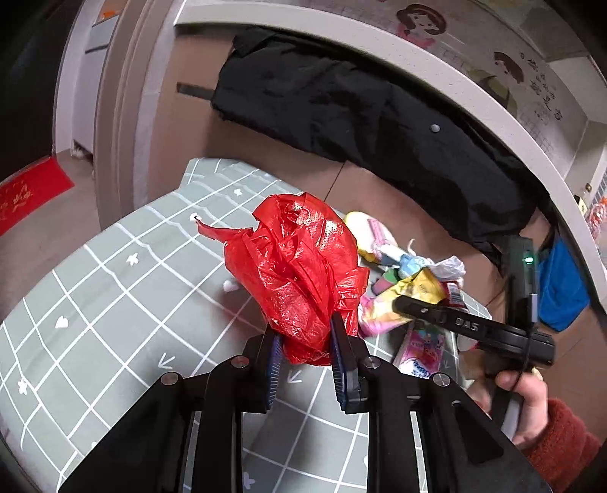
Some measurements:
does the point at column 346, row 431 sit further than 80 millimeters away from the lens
Yep.

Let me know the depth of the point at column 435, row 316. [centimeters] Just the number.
17.6

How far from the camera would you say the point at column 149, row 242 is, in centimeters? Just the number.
20.9

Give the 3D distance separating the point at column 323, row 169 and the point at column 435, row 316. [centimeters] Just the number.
31.5

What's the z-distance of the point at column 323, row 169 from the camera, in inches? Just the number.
15.7

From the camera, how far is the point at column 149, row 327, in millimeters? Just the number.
153

